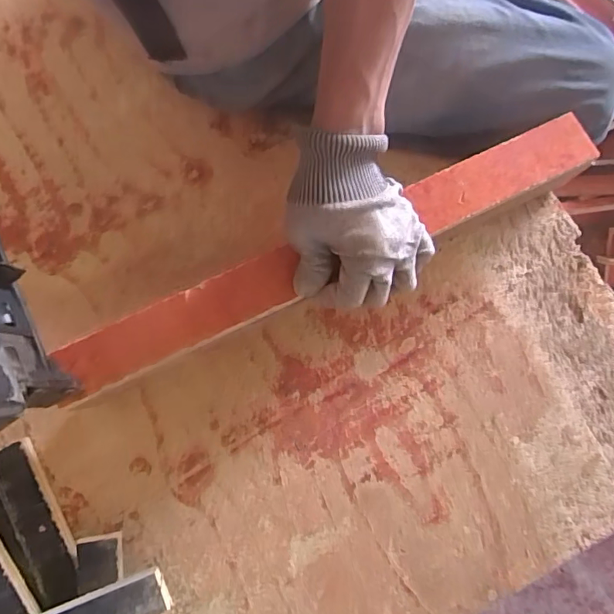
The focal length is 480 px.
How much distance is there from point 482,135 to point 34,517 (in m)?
0.52

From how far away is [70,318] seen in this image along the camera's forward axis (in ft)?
1.51

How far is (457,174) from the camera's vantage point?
1.392ft

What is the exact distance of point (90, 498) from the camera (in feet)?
1.40

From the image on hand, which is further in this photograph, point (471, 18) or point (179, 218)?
point (179, 218)

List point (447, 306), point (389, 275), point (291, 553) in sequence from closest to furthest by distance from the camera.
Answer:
point (389, 275) < point (291, 553) < point (447, 306)

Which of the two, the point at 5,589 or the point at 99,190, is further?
the point at 99,190

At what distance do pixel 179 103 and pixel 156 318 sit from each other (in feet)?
0.79

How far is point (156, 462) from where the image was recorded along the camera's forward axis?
1.420ft

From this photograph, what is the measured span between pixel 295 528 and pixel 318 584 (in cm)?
5.0

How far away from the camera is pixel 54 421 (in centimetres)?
43.6

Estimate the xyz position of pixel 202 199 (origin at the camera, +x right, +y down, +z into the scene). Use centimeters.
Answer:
(-10.6, -10.9, 48.4)

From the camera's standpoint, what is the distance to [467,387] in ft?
1.48

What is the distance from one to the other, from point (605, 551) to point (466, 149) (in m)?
0.38

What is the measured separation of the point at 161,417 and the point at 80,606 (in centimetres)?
15.6

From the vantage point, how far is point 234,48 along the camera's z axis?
41.3 centimetres

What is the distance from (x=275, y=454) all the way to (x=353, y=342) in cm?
12.6

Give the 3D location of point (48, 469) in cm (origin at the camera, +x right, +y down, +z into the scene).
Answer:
(-23.2, 14.5, 42.9)

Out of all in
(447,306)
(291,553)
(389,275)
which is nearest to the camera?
(389,275)

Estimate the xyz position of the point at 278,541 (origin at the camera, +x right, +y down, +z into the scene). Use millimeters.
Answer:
(-25, 208, 422)

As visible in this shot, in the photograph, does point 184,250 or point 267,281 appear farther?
point 184,250

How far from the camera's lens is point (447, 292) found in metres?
0.47

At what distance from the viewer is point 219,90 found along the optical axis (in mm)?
435
